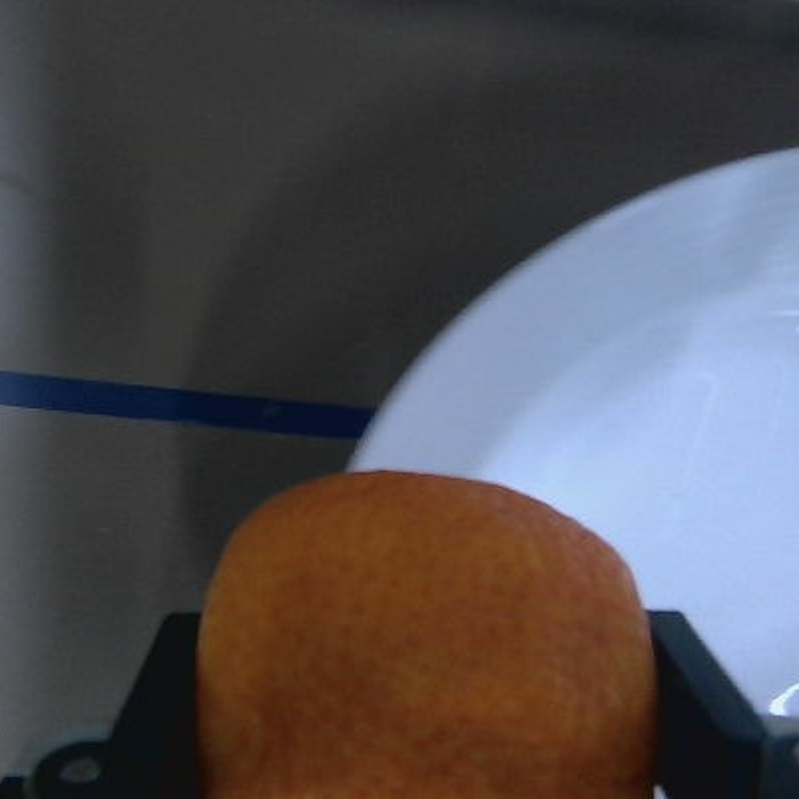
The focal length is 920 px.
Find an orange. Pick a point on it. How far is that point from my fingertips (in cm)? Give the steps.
Where the fingertips would meet: at (415, 654), depth ≈ 16.0 cm
Orange: at (415, 634), depth ≈ 12.7 cm
Ahead = object depth − fingertip depth = 12.7 − 16.0 = -3.3 cm
Right of the fingertips ≈ -0.2 cm
Down from the fingertips ≈ -1.5 cm
Total distance = √(ahead² + right² + down²) = √((-3.3)² + (-0.2)² + (-1.5)²) = 3.6 cm
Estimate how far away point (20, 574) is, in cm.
24.2
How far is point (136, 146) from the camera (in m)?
0.202
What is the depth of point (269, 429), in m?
0.229
